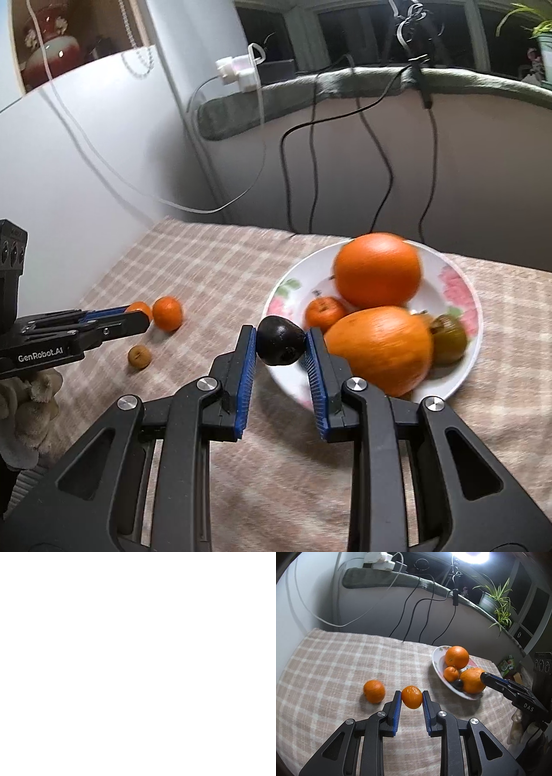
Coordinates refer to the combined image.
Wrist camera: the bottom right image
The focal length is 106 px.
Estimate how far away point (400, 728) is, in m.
0.152
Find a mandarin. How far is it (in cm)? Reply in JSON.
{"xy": [412, 697], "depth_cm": 11.3}
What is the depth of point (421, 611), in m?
0.387
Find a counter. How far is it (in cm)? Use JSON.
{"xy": [327, 664], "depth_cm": 17.8}
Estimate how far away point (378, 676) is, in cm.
20.6
